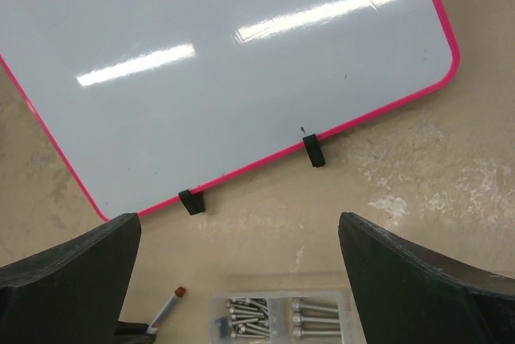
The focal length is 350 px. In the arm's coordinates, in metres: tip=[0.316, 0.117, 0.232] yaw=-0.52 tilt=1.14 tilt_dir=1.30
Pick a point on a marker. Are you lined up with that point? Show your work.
Marker: at (168, 309)
Spot straight below the gripper: (343, 241)
Error right in the image ≈ -0.207 m
Error up in the image ≈ -0.075 m
Image right, in the arm's axes = (cos(yaw), sin(yaw)) = (cos(-0.52), sin(-0.52)) = (0.868, -0.497)
Image up, in the arm's axes = (-sin(yaw), cos(yaw)) = (0.497, 0.868)
Move = error right × image right + error up × image up = -0.207 × (0.868, -0.497) + (-0.075) × (0.497, 0.868) = (-0.217, 0.038) m
Goal = tip + move = (0.316, 0.117) + (-0.217, 0.038) = (0.099, 0.155) m
Distance to move = √((-0.217)² + 0.038²) = 0.220 m
Lined up (within 0.02 m)? 0.220 ≥ 0.02, so no
